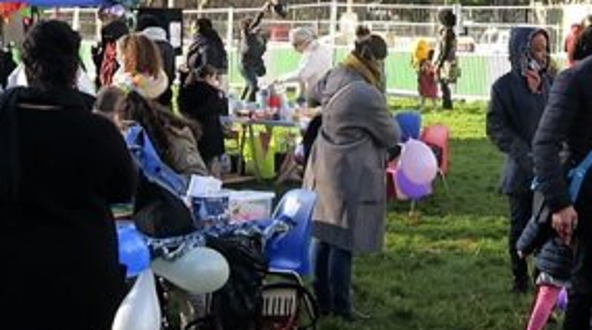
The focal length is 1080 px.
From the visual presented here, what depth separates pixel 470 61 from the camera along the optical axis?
20.8 meters

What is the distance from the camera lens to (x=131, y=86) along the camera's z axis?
5.24 metres

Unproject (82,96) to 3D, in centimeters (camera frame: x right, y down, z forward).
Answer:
(-71, -23, 369)

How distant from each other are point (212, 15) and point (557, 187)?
70.9 ft

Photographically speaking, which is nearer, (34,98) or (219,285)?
(34,98)

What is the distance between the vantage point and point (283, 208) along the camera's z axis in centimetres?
553

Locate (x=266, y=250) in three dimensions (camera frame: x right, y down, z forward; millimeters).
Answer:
(-139, 417, 5328)

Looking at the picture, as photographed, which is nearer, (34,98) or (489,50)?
(34,98)

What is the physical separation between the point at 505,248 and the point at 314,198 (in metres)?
2.92

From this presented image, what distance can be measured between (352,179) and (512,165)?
112cm

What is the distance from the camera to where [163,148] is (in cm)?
516

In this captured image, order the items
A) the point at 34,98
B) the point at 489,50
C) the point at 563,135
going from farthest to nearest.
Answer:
the point at 489,50 → the point at 563,135 → the point at 34,98

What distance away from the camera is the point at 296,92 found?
1350 centimetres

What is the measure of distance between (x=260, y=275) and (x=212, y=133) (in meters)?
4.09

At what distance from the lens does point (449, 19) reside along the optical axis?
1869 cm

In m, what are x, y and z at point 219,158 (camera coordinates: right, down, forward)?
(-0.66, -0.05, 9.40)

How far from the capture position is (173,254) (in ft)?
15.1

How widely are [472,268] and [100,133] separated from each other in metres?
4.39

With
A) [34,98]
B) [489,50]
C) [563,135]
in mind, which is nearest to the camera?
[34,98]

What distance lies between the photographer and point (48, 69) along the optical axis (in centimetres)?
363

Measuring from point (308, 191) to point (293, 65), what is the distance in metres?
16.1

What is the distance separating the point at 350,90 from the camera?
235 inches

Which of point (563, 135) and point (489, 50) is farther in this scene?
point (489, 50)
